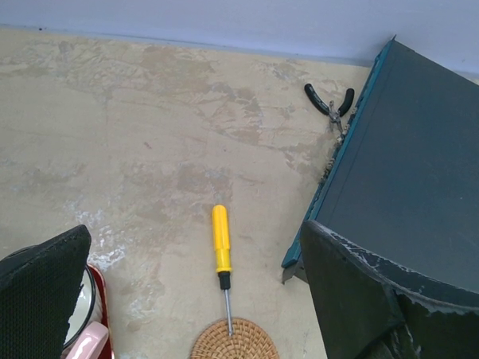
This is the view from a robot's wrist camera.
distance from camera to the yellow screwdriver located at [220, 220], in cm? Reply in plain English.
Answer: The depth of the yellow screwdriver located at [220, 220] is 41.1 cm.
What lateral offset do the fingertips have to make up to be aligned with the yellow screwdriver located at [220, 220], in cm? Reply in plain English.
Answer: The sideways correction needed to align the end effector with the yellow screwdriver located at [220, 220] is 1.5 cm to the right.
